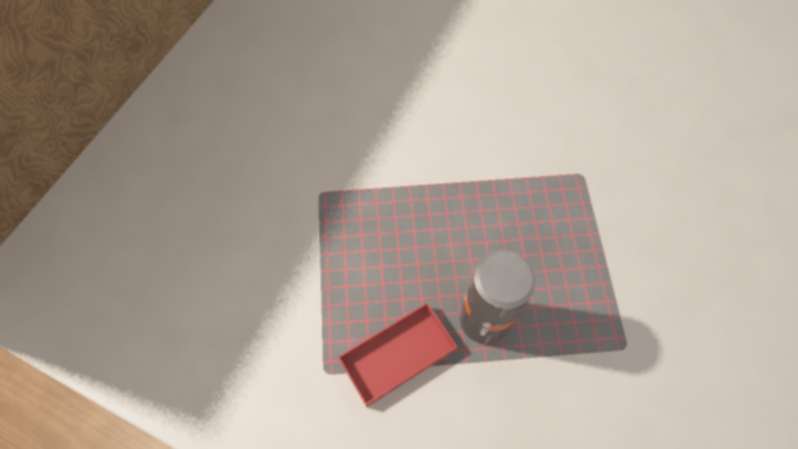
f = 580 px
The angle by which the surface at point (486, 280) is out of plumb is 88 degrees.
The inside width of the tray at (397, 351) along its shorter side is 5.2 cm.
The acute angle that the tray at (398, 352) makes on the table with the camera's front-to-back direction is 58 degrees.
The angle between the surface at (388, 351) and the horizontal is 0 degrees.
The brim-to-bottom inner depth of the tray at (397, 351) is 1.5 cm.
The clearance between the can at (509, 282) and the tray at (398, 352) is 1.7 cm.
